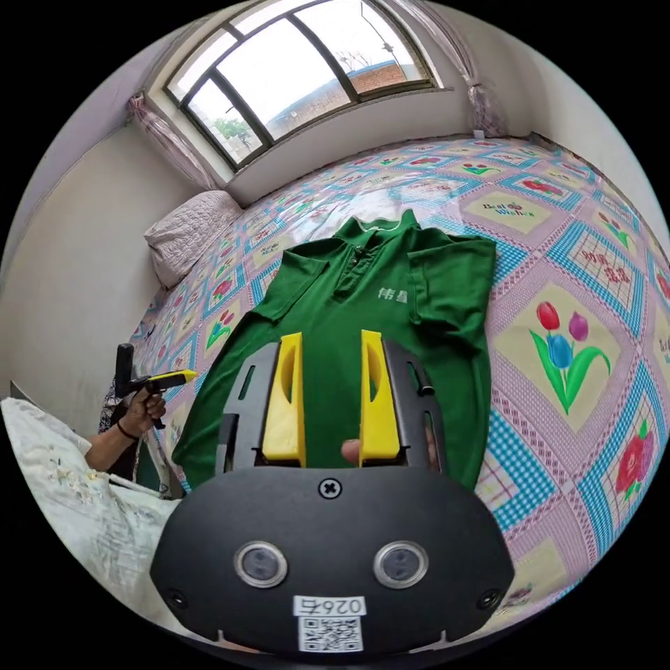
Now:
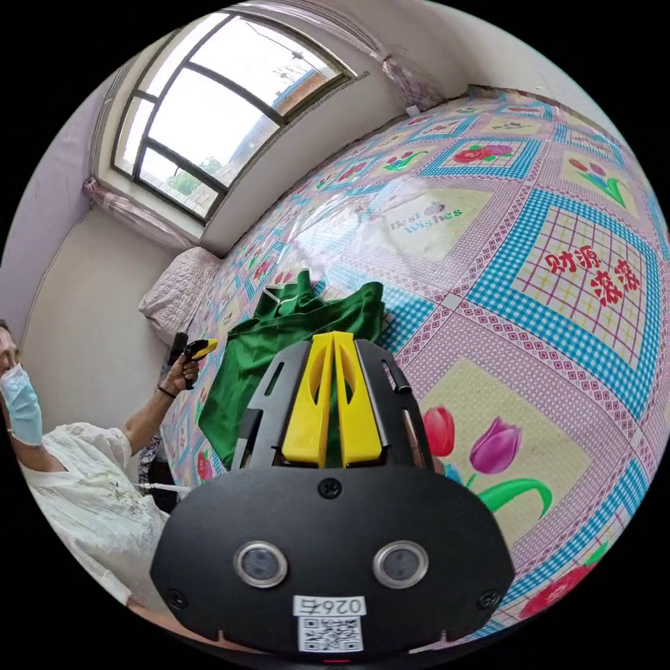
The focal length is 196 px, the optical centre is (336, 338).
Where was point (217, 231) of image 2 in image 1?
[248, 180]
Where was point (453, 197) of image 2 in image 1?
[526, 204]
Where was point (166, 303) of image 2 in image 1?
[175, 237]
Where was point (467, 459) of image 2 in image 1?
[568, 333]
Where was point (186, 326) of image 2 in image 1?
[190, 265]
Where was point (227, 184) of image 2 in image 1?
[275, 138]
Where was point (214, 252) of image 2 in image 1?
[238, 200]
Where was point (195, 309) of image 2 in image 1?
[204, 250]
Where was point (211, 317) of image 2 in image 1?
[236, 251]
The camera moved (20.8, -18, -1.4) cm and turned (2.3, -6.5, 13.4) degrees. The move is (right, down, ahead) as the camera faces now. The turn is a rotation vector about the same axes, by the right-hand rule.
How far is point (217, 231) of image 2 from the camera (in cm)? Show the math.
In image 1: (248, 180)
Lens distortion: too large to triangulate
Estimated depth ~ 163.8 cm
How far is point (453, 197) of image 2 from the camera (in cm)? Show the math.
In image 1: (526, 204)
Lens distortion: too large to triangulate
Estimated depth ~ 24.7 cm
